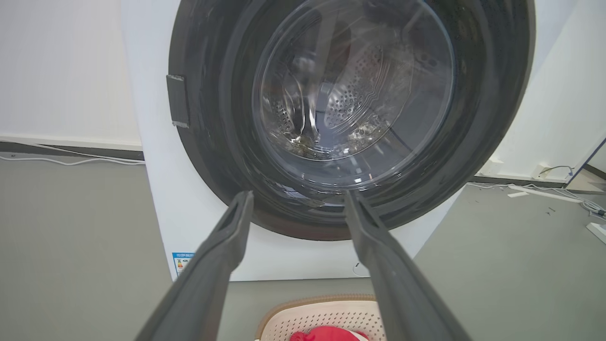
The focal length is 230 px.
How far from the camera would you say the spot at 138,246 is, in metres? ~0.583 m
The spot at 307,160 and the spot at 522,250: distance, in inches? ~36.1 in
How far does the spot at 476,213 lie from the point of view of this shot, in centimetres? ~91.4 cm
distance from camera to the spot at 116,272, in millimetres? ~516 mm
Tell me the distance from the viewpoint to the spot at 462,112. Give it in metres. ~0.338 m
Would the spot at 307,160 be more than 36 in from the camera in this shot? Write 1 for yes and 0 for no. 0
